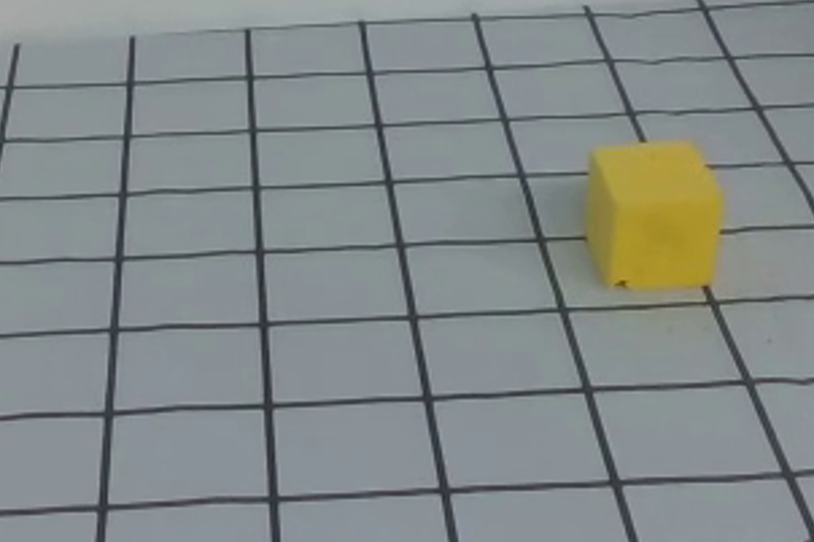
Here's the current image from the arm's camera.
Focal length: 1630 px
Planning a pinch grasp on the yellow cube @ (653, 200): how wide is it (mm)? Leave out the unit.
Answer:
41
